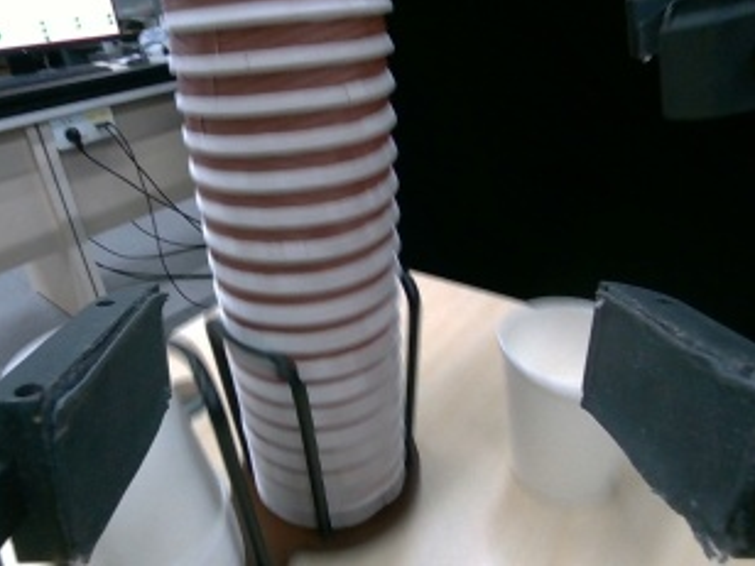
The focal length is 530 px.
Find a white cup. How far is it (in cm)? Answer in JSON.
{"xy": [565, 452], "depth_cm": 26.3}
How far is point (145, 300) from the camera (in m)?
0.09
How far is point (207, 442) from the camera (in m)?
0.35
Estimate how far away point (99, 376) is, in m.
0.07
